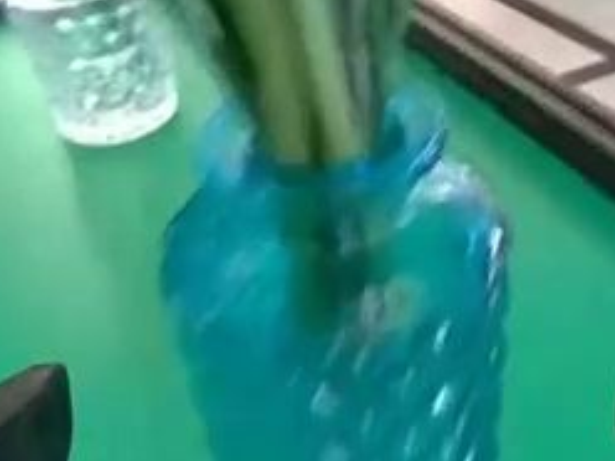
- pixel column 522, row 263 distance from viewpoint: 29.2 centimetres
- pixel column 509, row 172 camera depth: 33.9 centimetres
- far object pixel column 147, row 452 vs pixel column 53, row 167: pixel column 53, row 167
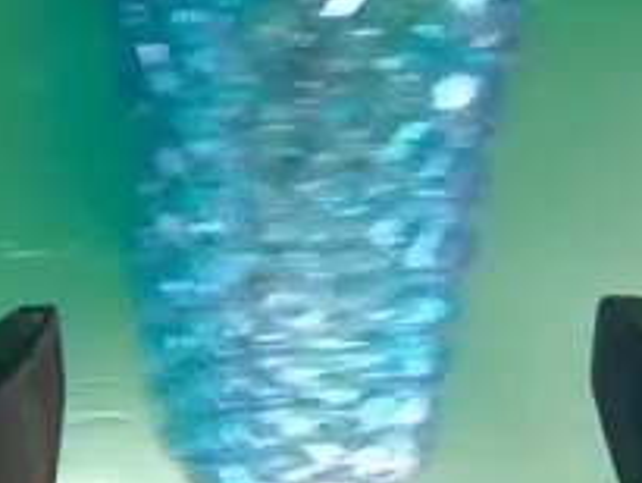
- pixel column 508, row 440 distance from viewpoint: 34.3 centimetres
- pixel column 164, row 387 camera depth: 16.4 centimetres
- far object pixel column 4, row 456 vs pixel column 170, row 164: pixel column 170, row 164
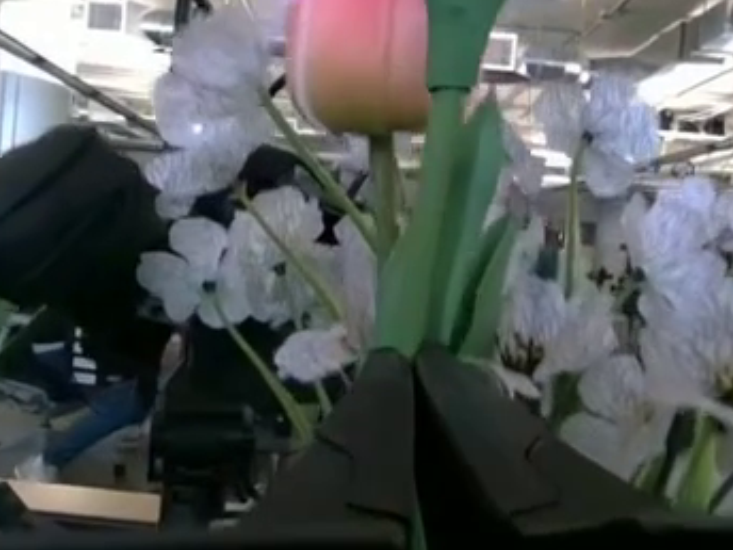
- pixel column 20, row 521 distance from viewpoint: 59.7 centimetres
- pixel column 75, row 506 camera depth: 67.5 centimetres
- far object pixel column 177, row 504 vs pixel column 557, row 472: pixel column 177, row 504
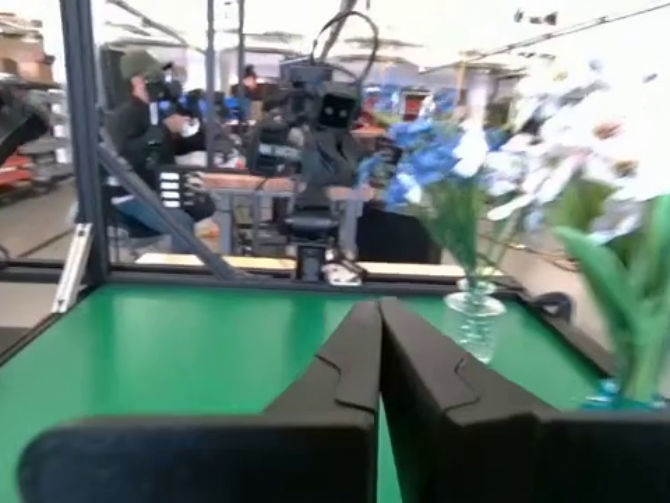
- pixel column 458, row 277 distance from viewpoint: 89.7 centimetres
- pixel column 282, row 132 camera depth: 51.1 centimetres
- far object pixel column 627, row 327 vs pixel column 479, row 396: pixel column 627, row 327
